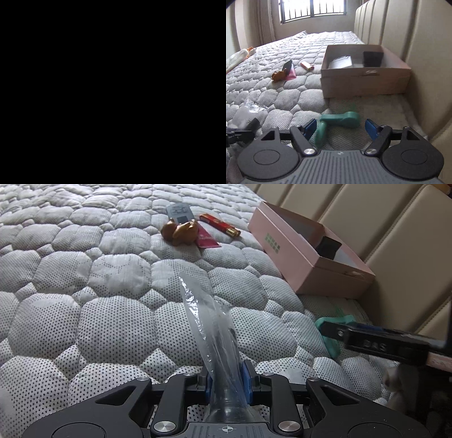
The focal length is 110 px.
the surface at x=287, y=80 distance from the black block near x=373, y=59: 26 cm
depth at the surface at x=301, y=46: 62 cm
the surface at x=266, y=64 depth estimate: 43 cm
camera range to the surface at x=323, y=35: 92 cm
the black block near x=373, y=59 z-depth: 28 cm
